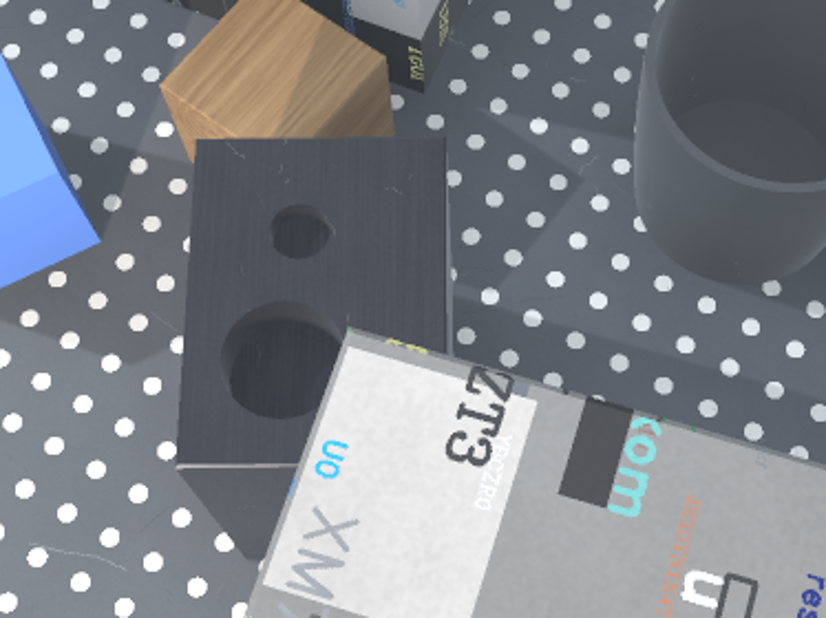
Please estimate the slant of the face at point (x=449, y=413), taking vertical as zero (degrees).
90°

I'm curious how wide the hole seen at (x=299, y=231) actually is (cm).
1.1 cm

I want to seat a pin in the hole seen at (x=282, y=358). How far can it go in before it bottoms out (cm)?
1.1 cm

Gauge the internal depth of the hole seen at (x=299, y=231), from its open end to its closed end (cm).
0.5 cm

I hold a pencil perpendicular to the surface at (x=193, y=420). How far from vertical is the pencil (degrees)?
1°

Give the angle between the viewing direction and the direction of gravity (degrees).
22°

